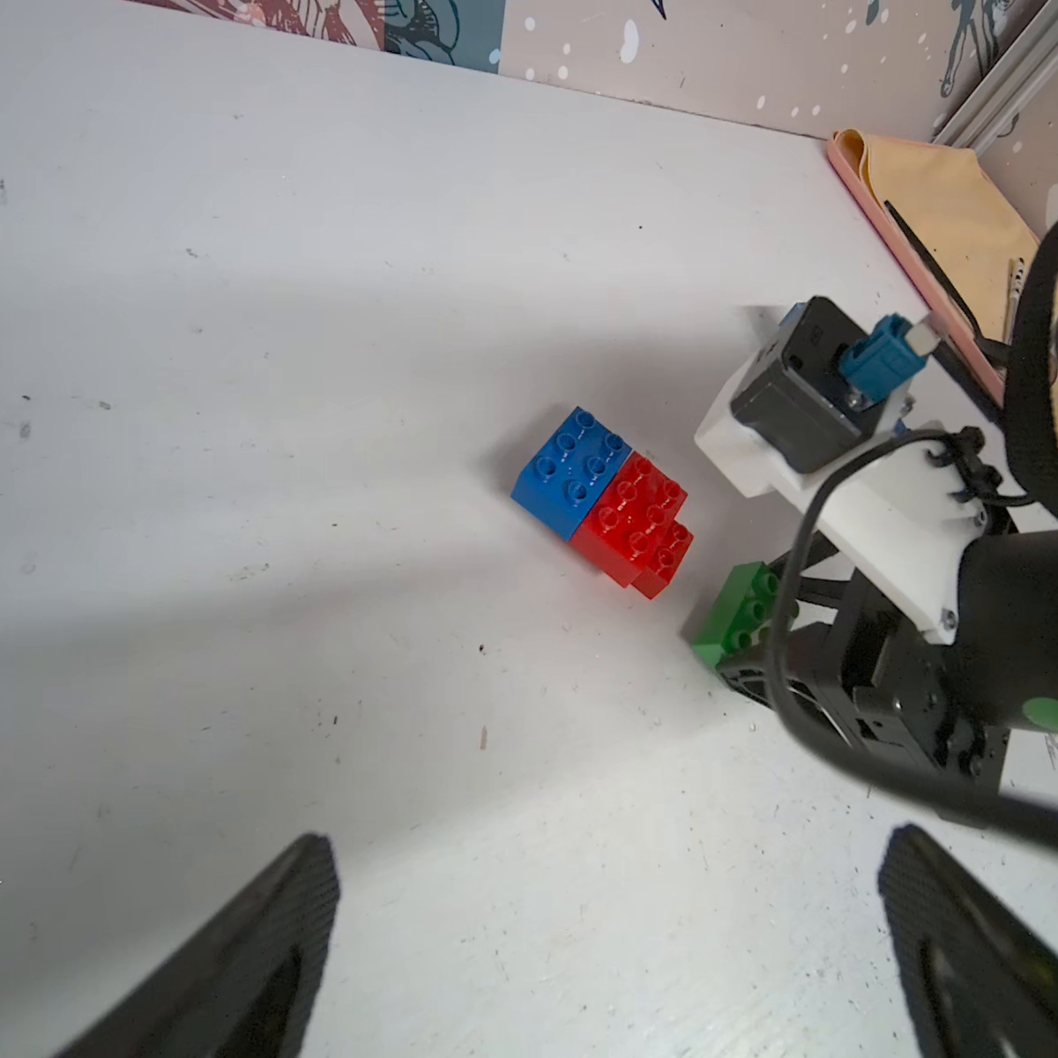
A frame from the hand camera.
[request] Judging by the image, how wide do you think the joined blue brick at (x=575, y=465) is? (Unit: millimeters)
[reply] roughly 34 millimeters
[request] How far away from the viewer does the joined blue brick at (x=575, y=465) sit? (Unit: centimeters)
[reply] roughly 26.6 centimeters
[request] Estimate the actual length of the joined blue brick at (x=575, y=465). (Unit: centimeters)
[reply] roughly 4.9 centimeters
